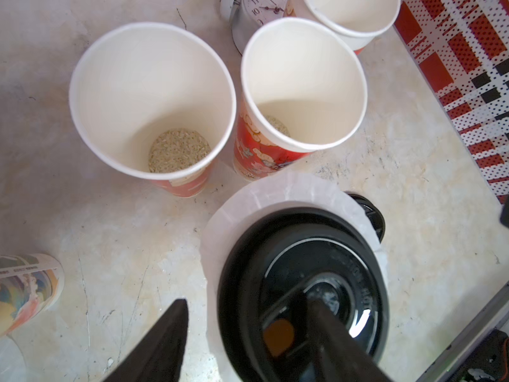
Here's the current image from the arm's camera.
1. alignment move for the silver alarm clock? Answer in centimeters.
right: 0.3, then up: 15.2
2. Would the hand remain short of the silver alarm clock following a 13 cm forward move along its axis?
yes
